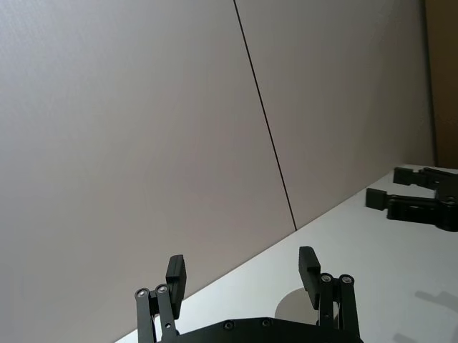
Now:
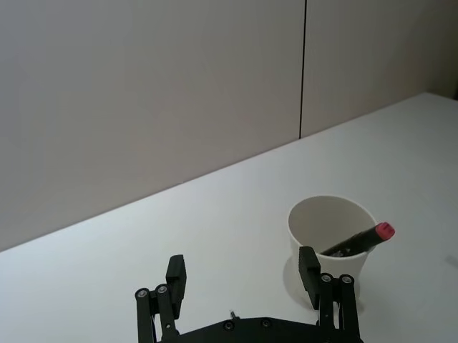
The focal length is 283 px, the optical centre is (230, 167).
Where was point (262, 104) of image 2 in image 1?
[252, 208]
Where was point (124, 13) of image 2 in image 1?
[124, 165]
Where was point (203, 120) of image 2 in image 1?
[201, 232]
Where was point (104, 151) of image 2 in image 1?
[117, 277]
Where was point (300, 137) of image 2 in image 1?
[296, 229]
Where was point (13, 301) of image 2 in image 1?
out of view
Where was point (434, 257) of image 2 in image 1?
[441, 333]
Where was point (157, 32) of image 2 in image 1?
[151, 172]
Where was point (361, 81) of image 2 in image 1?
[337, 169]
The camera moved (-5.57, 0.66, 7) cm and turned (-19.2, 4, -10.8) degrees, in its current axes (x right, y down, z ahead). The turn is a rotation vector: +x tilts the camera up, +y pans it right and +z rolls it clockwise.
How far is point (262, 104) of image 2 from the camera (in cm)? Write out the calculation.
Match in image 1: (252, 208)
Lens distortion: small
With the camera's turn undone = (252, 208) rotated by (19.2, -4, 10.8) degrees = (233, 114)
Shift in x = 233 − 262 = -29 px
Pixels from centre = 233 − 230 = 3 px
Depth = (focal length × move right − pixels from centre × move ahead) ÷ shift = (283 × (-5.57) − 3 × 7) ÷ (-29) = (-1576.31 − 21) ÷ (-29) = -1597.31 ÷ (-29) = 55.1 cm
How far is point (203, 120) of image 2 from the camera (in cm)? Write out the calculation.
Match in image 1: (201, 232)
Lens distortion: small
With the camera's turn undone = (201, 232) rotated by (19.2, -4, 10.8) degrees = (179, 128)
Shift in x = 179 − 203 = -24 px
Pixels from centre = 179 − 230 = -51 px
Depth = (focal length × move right − pixels from centre × move ahead) ÷ shift = (283 × (-5.57) − (-51) × 7) ÷ (-24) = (-1576.31 − (-357)) ÷ (-24) = -1219.31 ÷ (-24) = 50.8 cm
